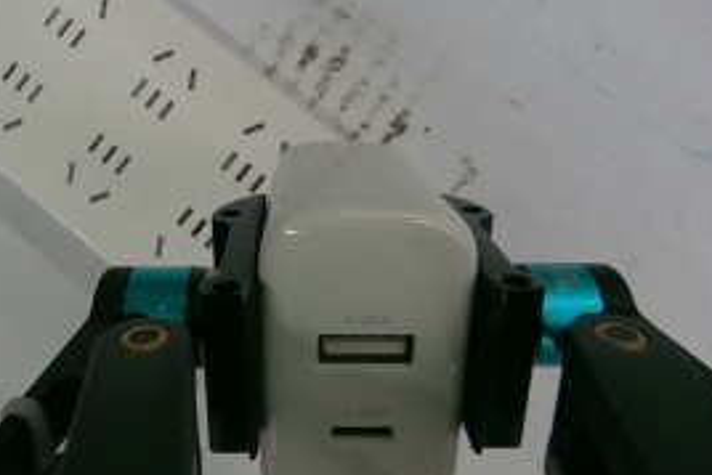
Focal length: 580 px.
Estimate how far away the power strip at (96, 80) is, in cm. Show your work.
Physical size ≈ 8.5 cm
Opposite edges: (15, 181), (163, 0)
Apparent size = √((163 - 15)² + (181 - 0)²) = 234 px
Depth = focal length · physical size / apparent size = 580 · 8.5 / 234 = 21.1 cm
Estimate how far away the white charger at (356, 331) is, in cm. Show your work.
Physical size ≈ 2.8 cm
Opposite edges: (264, 331), (466, 331)
Apparent size = 466 - 264 = 202 px
Depth = focal length · physical size / apparent size = 580 · 2.8 / 202 = 8.0 cm
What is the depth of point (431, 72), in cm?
22.8
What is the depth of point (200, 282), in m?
0.085
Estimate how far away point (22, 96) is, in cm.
20.9
